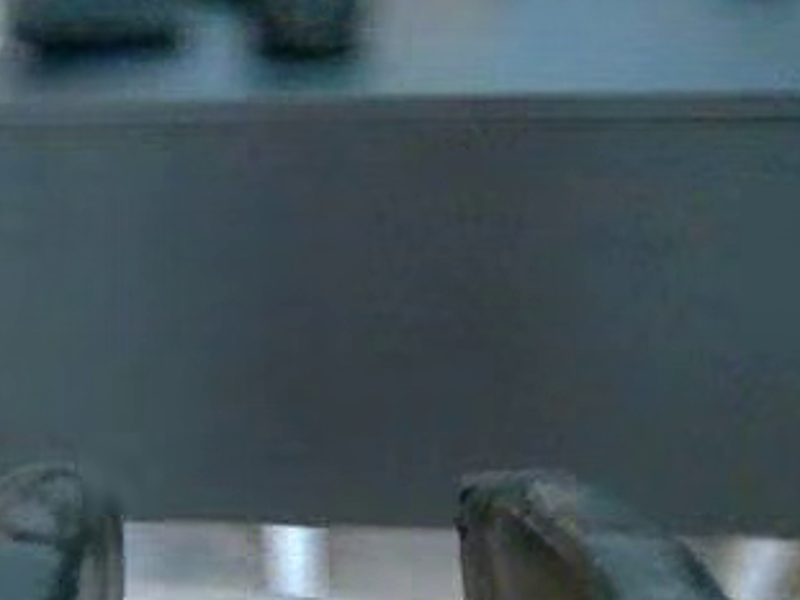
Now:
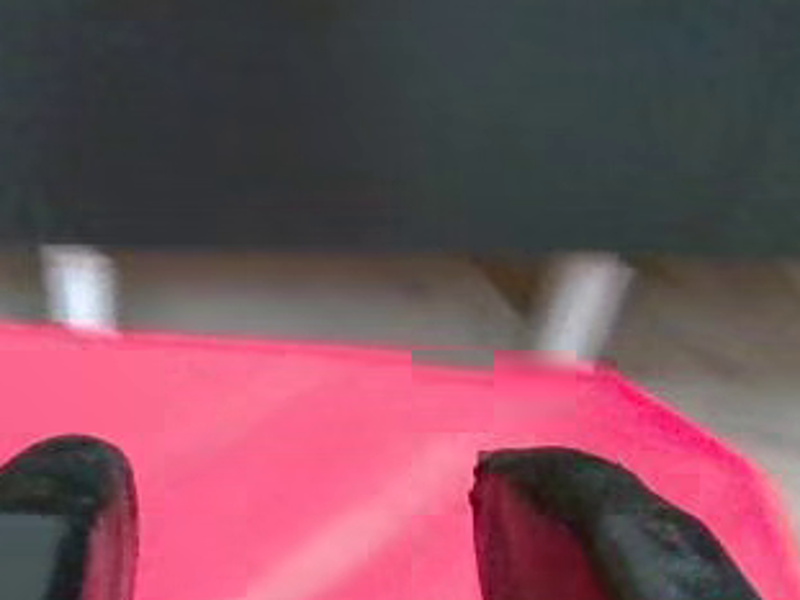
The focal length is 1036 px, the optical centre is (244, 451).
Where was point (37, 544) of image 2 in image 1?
on the gripper
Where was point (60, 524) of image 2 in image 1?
on the gripper
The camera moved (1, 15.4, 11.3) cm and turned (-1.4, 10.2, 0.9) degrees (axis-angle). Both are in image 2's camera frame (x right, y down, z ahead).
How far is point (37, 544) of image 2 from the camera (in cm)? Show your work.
Match in image 1: it moves with the camera, so can't triangulate
Depth: about 7.0 cm
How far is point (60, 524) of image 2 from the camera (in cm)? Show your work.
Match in image 1: it moves with the camera, so can't triangulate
Depth: about 7.3 cm
